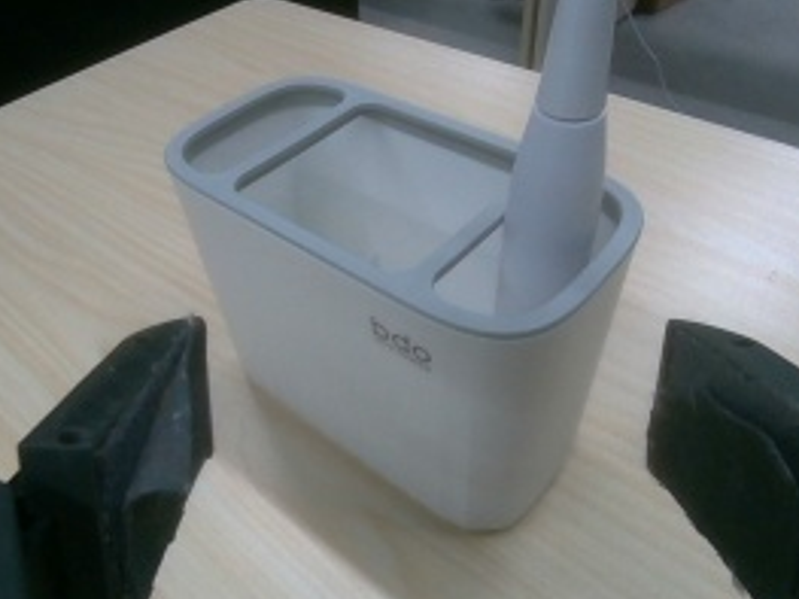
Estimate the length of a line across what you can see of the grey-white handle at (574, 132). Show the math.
True size ~ 1.8 cm
Endpoints: (526, 126), (604, 137)
Size in the image = sqrt((604 - 526)**2 + (137 - 126)**2) = 79 px
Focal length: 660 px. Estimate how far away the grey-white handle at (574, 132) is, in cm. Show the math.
Depth = focal length * true size / size in the image = 660 * 1.8 / 79 = 15.0 cm
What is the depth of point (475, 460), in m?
0.200
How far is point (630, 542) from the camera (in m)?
0.234
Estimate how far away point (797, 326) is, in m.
0.296
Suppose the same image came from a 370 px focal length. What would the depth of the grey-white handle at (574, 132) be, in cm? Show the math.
Depth = focal length * true size / size in the image = 370 * 1.8 / 79 = 8.4 cm
